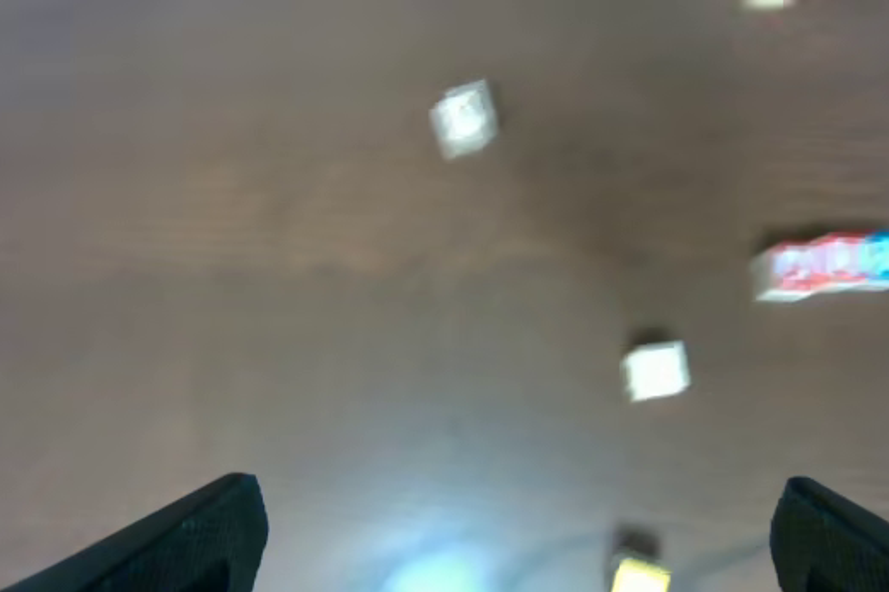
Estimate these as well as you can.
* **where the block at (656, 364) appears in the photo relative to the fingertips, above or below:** above
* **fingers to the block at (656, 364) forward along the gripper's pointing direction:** 23 cm
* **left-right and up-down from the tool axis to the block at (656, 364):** 9 cm to the right, then 11 cm down
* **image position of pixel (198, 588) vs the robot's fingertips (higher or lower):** lower
